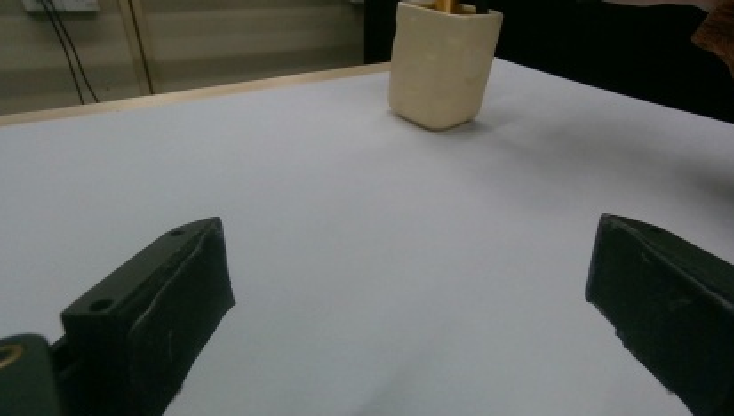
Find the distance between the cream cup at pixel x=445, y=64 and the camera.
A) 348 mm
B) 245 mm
A
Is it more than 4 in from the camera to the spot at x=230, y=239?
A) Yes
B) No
A
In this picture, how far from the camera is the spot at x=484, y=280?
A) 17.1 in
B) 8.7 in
B
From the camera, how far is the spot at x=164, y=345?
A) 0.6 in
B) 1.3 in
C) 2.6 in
C
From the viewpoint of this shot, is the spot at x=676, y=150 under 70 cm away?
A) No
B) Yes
B
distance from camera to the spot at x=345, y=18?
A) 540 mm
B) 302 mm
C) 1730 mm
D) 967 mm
C
